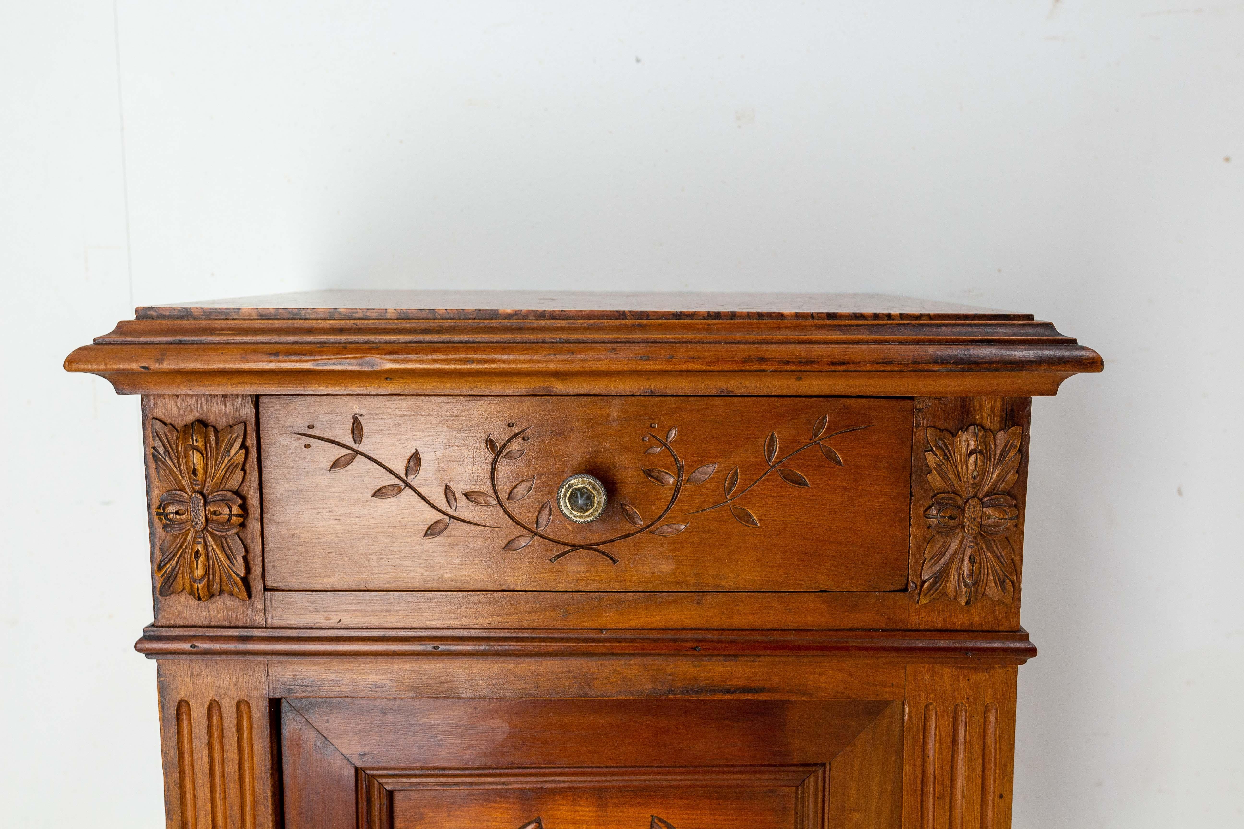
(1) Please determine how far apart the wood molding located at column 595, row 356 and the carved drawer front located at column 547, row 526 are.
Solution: roughly 8.1 cm
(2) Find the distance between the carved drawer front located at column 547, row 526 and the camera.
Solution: roughly 42.4 cm
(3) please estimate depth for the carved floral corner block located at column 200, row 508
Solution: roughly 41.6 cm
